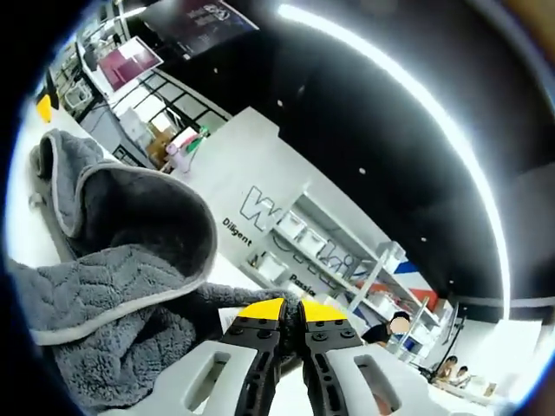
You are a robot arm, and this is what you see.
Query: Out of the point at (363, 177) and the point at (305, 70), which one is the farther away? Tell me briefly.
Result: It's the point at (363, 177).
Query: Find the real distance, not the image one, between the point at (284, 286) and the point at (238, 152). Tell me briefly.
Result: Just about 6.8ft.
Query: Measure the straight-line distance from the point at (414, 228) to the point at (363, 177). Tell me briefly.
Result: 4.0ft
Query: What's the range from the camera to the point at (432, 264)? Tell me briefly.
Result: Estimated at 9.0ft.
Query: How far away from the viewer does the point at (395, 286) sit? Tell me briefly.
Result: It's 8.5ft away.
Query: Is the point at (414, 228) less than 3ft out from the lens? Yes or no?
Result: No.
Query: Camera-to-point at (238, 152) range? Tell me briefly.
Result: The point at (238, 152) sits about 8.7ft away.
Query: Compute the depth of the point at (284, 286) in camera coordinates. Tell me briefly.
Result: Roughly 7.1ft from the viewpoint.
